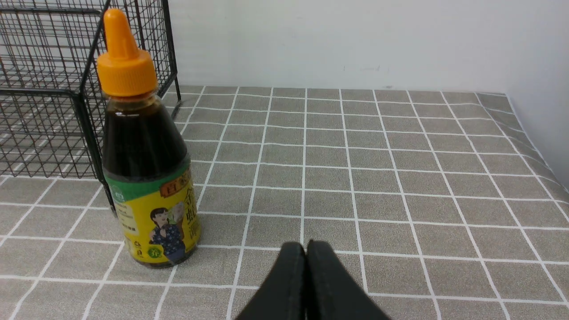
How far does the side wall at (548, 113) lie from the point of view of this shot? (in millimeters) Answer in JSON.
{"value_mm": 590}

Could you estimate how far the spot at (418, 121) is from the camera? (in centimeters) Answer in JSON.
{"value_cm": 51.6}

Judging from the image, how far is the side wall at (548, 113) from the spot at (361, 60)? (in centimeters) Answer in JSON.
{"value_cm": 28.9}

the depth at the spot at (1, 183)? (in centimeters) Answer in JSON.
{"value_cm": 38.9}

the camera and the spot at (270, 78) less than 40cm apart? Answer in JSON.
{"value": false}

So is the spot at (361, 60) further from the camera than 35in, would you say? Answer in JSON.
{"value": false}

